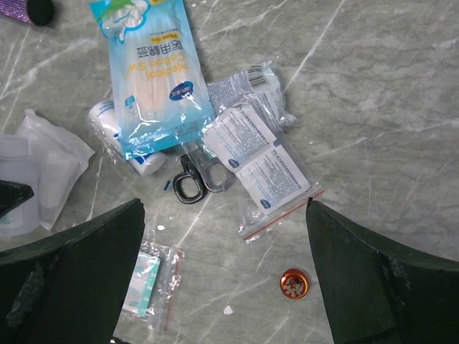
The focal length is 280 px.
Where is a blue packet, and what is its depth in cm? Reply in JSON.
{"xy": [163, 107], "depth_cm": 25.9}
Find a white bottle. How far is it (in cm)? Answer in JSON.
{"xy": [21, 220], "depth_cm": 30.7}
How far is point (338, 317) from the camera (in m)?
0.102
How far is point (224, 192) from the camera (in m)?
0.276
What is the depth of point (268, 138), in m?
0.245
